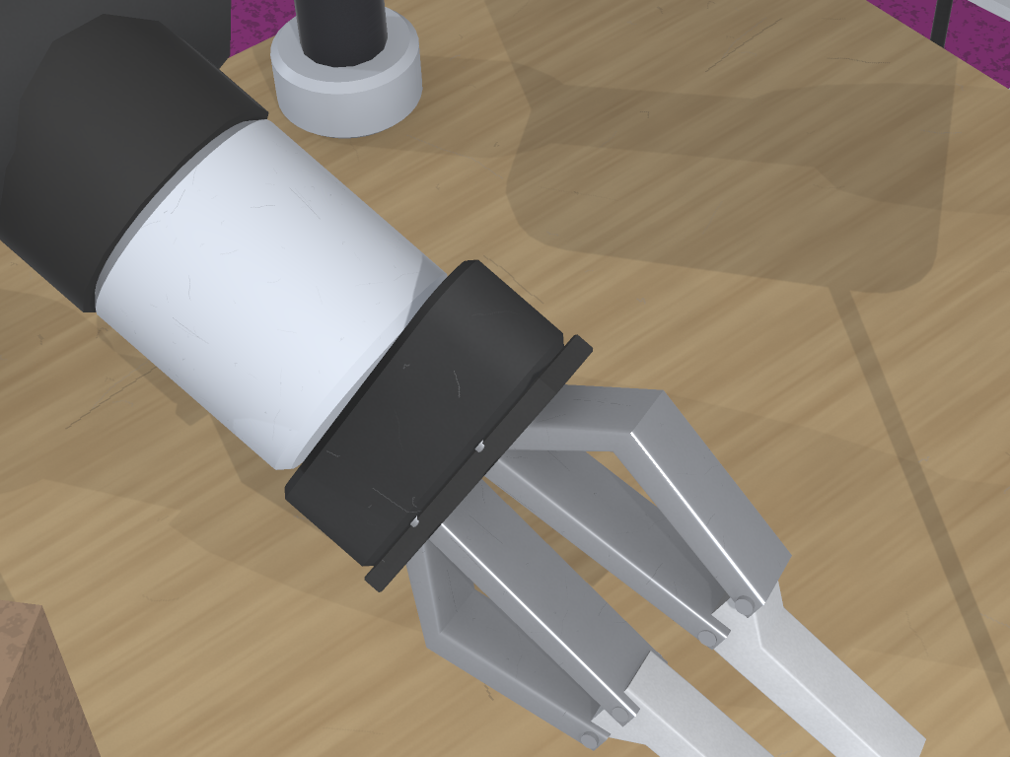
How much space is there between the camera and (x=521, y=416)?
0.423 m

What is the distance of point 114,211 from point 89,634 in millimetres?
308

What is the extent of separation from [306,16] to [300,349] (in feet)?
1.502

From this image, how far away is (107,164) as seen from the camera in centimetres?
42.0

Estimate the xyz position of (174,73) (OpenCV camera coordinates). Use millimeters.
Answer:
(-80, -74, 432)

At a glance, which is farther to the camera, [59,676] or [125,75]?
[59,676]

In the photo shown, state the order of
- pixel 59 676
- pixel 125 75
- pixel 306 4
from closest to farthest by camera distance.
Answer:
pixel 125 75
pixel 59 676
pixel 306 4

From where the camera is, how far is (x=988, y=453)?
73.5 cm

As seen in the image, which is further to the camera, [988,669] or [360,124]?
[360,124]

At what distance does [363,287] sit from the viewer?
0.425 metres

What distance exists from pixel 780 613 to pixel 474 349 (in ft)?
0.331

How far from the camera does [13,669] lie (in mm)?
537

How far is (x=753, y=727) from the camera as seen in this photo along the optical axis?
2.141 ft

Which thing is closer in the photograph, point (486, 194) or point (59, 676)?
point (59, 676)

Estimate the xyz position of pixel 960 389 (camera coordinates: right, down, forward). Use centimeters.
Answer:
(19.3, 0.5, 75.8)

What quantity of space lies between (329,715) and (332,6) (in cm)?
34.5

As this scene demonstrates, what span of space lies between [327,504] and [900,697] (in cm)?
28.6

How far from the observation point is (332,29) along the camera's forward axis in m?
0.844

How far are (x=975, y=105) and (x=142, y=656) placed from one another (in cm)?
48.4

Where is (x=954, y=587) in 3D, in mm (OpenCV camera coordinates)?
(173, 81, 691)

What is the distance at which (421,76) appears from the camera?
0.896 m

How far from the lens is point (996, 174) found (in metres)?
0.848

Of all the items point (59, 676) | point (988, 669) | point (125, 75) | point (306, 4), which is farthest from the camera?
point (306, 4)
